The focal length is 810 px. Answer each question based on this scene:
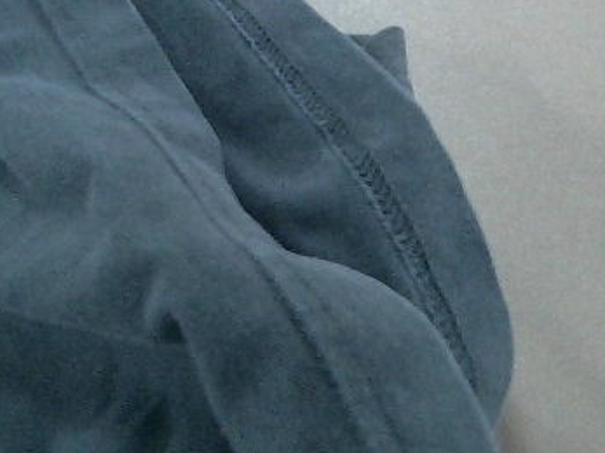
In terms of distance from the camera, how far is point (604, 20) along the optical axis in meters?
0.213

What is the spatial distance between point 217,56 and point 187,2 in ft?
0.067

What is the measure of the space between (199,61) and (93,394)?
0.297ft

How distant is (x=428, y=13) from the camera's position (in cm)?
22.3

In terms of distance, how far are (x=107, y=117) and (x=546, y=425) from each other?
125 millimetres

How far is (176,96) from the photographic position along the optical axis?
0.206 metres

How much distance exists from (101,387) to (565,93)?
0.138 m

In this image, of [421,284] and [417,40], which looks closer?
[421,284]

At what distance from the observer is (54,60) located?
20.8 cm

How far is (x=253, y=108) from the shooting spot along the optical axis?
0.675 feet

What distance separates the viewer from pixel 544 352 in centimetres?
19.2

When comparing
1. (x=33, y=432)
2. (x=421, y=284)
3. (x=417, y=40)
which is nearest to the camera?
(x=421, y=284)

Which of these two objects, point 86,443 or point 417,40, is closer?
point 86,443

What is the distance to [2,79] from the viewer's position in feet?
0.665

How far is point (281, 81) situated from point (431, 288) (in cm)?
6.7

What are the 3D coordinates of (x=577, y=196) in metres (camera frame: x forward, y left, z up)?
(0.201, -0.067, 0.008)

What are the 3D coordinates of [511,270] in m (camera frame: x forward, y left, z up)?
(0.199, -0.051, -0.011)

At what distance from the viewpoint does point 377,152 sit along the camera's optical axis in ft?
0.622

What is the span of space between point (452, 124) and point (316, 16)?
0.154 ft

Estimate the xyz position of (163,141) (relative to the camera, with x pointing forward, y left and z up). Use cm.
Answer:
(18.9, 3.3, 2.0)

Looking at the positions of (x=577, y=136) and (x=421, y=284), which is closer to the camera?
(x=421, y=284)

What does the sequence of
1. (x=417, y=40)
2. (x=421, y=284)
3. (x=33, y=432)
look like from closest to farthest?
(x=421, y=284) → (x=33, y=432) → (x=417, y=40)

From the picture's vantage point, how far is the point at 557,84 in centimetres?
21.0
